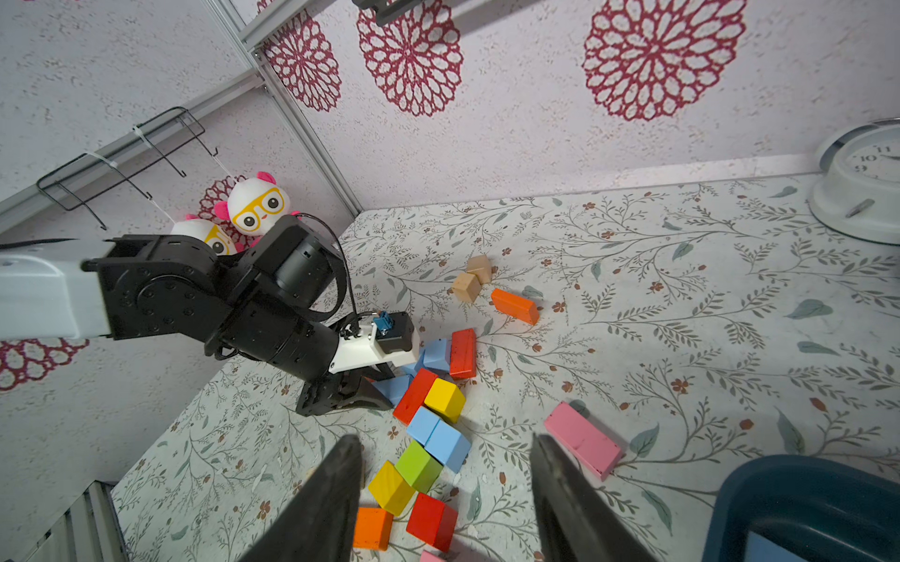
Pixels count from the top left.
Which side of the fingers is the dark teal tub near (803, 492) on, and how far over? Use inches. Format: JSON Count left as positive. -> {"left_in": -8.5}
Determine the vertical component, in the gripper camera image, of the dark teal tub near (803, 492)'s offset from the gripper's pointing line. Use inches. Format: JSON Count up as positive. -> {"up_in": -4.2}
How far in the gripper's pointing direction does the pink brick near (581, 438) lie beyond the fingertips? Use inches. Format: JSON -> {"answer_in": 5.0}
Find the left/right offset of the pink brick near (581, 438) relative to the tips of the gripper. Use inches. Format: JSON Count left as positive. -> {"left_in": -4.6}
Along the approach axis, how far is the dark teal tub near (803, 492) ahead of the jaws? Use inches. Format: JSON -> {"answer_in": 2.1}
